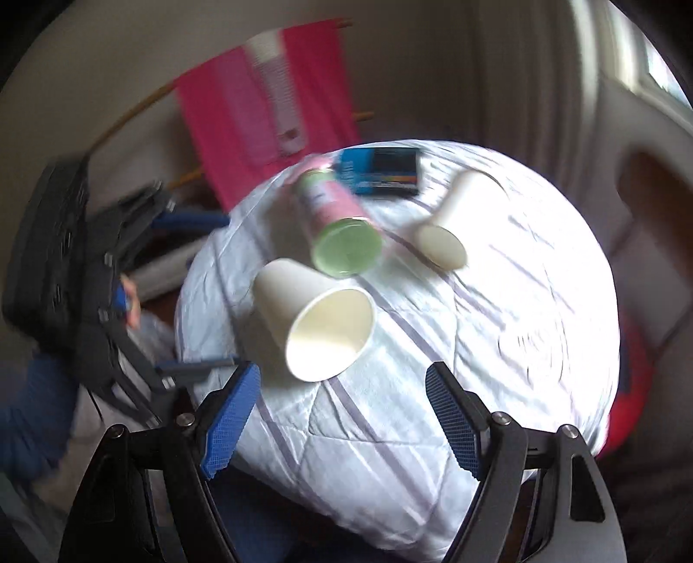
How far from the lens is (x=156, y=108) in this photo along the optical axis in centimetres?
88.7

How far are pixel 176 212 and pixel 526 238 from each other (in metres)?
0.322

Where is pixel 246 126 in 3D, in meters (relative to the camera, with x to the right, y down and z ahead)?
(-0.383, -0.691, 0.872)

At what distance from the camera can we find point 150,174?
3.778 ft

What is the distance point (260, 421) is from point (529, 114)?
0.991 meters

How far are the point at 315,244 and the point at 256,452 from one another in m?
0.174

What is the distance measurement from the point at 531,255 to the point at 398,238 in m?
0.141

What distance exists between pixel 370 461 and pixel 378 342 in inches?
3.50

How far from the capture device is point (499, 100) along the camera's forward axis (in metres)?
0.636

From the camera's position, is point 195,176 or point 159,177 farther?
point 159,177

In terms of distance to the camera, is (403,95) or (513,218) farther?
(403,95)

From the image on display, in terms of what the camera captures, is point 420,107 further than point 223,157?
Yes

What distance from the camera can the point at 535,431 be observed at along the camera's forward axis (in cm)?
6.3

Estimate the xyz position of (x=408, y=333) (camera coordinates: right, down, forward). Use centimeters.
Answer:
(5.2, 2.8, 19.9)

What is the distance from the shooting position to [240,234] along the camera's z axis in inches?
13.75

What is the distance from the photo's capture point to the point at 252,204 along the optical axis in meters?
0.403

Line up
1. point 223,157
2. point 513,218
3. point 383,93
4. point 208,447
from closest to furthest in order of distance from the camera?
point 208,447 < point 513,218 < point 223,157 < point 383,93

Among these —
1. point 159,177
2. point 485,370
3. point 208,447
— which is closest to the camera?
point 208,447

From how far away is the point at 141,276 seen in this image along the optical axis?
1.270 metres

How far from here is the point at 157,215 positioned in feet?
0.495

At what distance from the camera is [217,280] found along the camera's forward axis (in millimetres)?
297

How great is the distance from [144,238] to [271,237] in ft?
0.600

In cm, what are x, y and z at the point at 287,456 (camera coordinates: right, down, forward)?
(-3.8, 11.2, 16.1)
